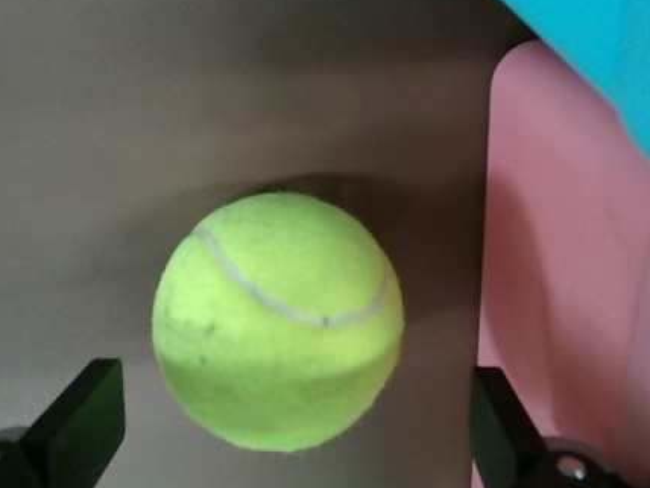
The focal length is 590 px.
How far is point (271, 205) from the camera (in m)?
0.15
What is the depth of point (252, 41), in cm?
15.4
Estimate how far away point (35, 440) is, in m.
0.11
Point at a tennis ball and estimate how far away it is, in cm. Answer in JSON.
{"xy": [280, 304], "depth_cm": 13.7}
